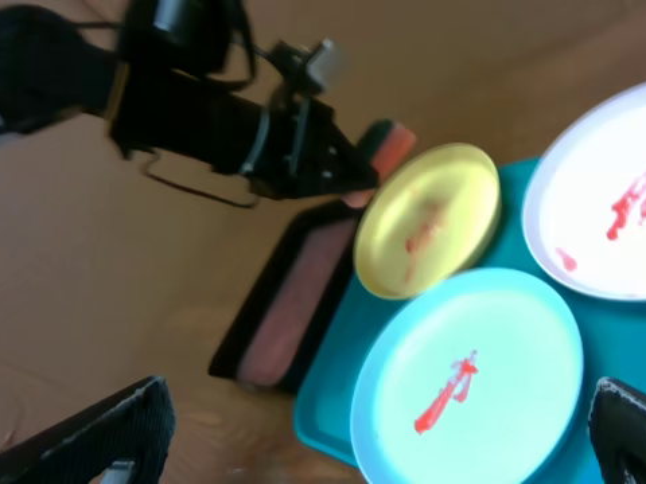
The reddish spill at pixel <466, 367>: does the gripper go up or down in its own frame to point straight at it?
Down.
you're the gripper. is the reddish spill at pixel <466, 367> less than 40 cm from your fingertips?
Yes.
